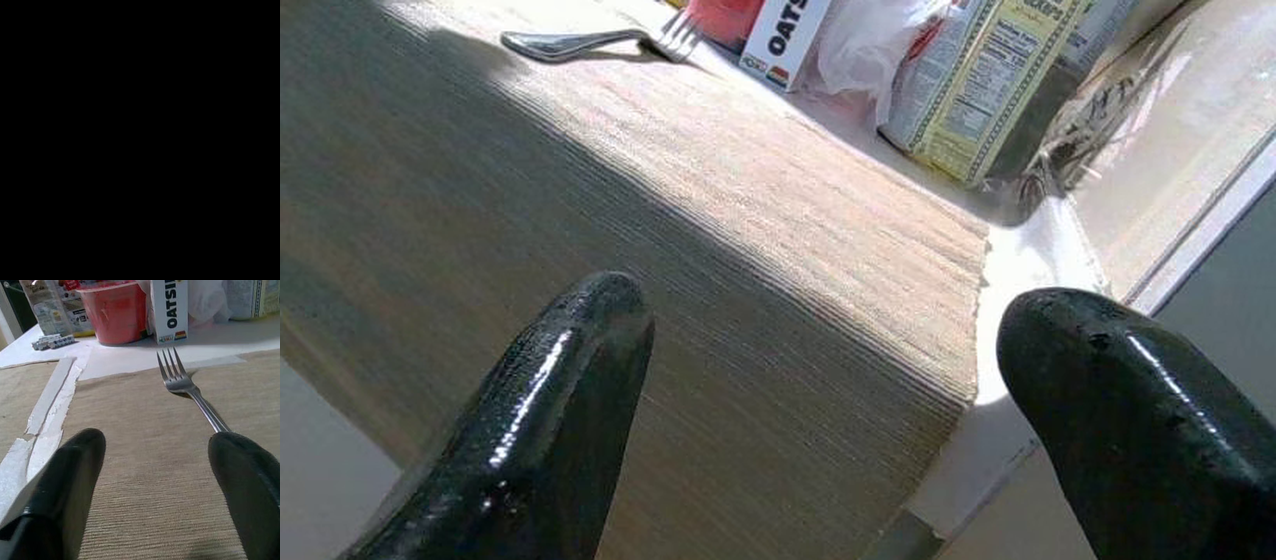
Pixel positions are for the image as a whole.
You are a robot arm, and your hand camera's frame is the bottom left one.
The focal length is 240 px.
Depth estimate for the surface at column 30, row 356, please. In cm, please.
About 40.7 cm
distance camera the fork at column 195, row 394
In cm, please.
About 21.2 cm
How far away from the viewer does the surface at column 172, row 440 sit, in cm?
About 16.9 cm
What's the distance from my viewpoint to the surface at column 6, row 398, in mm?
About 276 mm
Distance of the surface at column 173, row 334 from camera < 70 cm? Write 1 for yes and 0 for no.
1
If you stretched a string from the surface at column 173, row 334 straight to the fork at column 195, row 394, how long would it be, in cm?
About 15.6 cm
